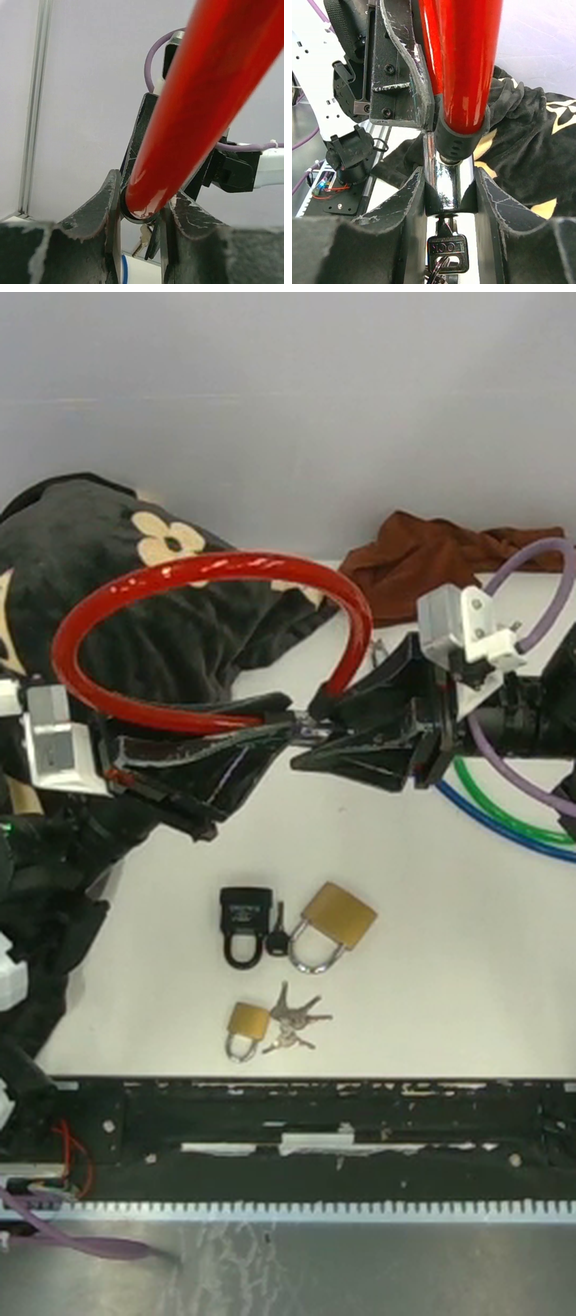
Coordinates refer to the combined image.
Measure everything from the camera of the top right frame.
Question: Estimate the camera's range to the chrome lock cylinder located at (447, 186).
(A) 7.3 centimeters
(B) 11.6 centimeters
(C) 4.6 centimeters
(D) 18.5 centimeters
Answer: (B) 11.6 centimeters

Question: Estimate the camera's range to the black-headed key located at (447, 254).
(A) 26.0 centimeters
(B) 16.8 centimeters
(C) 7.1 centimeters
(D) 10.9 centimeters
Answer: (D) 10.9 centimeters

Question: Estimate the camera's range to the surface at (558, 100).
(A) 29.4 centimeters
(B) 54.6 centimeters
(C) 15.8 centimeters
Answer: (B) 54.6 centimeters

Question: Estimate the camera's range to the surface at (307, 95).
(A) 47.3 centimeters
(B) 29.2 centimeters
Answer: (A) 47.3 centimeters

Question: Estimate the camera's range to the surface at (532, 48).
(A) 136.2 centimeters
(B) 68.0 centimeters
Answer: (B) 68.0 centimeters

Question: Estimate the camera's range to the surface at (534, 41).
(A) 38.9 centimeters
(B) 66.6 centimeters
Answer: (B) 66.6 centimeters

